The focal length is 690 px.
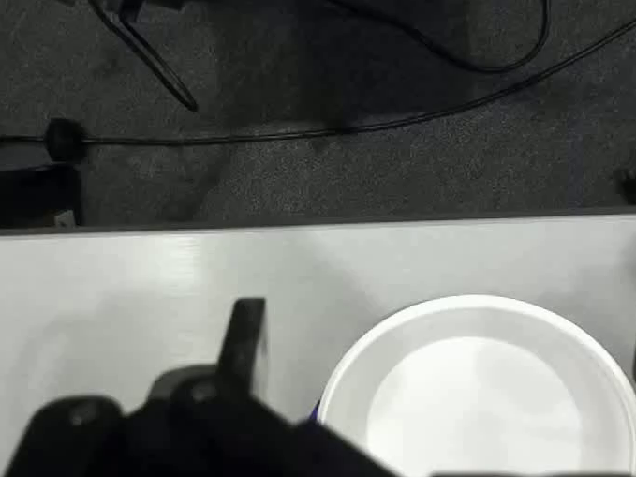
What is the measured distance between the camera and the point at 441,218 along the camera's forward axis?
48.2cm

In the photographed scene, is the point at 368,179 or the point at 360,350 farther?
the point at 368,179

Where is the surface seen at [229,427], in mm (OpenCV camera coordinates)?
(-14, 29, 106)

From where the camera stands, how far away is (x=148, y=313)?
1.713 feet

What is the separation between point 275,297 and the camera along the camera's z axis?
506mm

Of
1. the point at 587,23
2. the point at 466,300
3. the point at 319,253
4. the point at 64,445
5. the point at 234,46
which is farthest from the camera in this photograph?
the point at 234,46

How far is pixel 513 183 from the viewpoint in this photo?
1.182m

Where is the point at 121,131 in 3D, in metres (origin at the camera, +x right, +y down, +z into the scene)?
(-0.363, -0.197, 1.266)

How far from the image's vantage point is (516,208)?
118.9cm

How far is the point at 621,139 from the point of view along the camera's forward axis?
3.745ft

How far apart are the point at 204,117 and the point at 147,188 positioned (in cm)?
17.5

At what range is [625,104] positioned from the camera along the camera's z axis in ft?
3.709

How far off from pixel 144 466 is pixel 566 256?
1.343ft

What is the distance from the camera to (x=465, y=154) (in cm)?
118.4

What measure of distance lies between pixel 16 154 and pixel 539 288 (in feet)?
3.658

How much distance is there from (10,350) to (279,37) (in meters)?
0.795

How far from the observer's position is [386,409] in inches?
20.08

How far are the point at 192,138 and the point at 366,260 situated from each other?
0.827m

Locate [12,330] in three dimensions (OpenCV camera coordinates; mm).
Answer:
(-241, 72, 542)

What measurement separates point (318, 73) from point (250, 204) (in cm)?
26.5

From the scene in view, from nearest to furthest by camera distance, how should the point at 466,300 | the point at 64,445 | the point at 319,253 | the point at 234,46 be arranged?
the point at 64,445 < the point at 466,300 < the point at 319,253 < the point at 234,46

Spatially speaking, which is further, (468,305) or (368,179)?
(368,179)

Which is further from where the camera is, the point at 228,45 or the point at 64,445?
the point at 228,45
